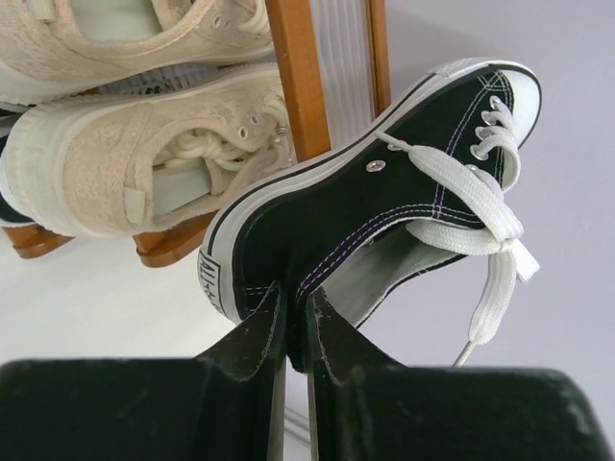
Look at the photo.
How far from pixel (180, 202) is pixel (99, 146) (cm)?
Straight line: 5.3 cm.
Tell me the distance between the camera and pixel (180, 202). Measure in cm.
The camera is 21.9 cm from pixel (180, 202).
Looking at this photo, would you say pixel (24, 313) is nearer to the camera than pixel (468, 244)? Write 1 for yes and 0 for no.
0
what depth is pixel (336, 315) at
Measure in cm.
Looks like 10.1 cm.
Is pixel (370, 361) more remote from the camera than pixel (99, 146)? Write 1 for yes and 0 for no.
0
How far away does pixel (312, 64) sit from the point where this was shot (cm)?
Its depth is about 17.9 cm.
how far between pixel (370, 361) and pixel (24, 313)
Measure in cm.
About 40.6 cm.
